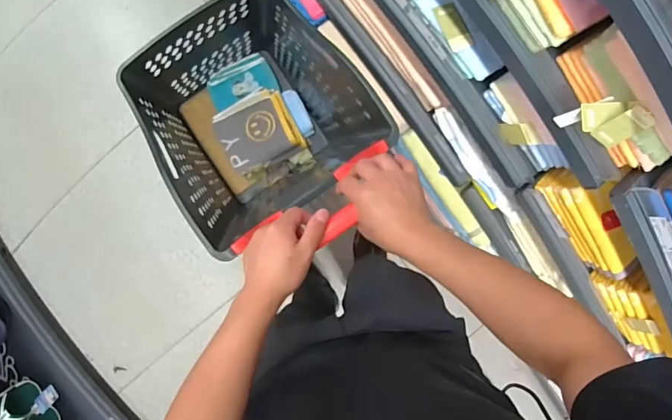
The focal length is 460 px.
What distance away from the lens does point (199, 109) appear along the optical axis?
1.343m

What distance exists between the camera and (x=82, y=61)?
4.647ft

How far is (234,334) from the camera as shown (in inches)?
17.89

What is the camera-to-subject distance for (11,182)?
1.415 meters

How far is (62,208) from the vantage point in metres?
1.434

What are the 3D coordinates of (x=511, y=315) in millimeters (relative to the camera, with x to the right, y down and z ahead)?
(169, 101, 416)

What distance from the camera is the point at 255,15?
3.448 feet

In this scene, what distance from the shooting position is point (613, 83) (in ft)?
1.468

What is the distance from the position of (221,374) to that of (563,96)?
1.701ft

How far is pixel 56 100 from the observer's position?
4.631 ft

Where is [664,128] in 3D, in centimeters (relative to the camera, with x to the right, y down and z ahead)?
(37.2, -10.3, 42.6)

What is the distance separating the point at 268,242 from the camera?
52.2 centimetres

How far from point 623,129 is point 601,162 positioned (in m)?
0.095

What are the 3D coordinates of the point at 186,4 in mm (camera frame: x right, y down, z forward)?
(-521, -709, 1420)
